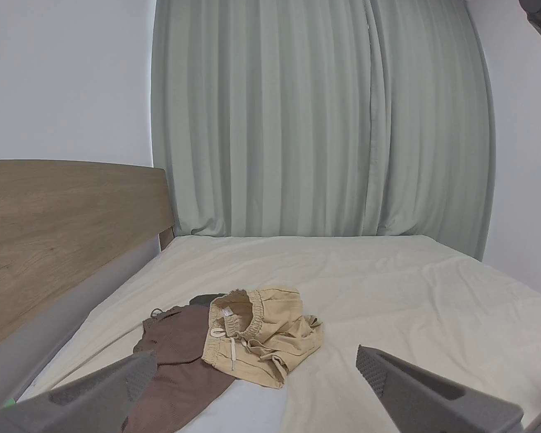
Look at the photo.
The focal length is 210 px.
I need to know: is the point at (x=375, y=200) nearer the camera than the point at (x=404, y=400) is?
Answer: No.
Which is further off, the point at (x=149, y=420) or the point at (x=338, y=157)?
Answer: Between the point at (x=149, y=420) and the point at (x=338, y=157), the greater distance from the camera belongs to the point at (x=338, y=157).
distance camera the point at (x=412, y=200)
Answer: In this image, the depth of the point at (x=412, y=200) is roughly 1.5m.
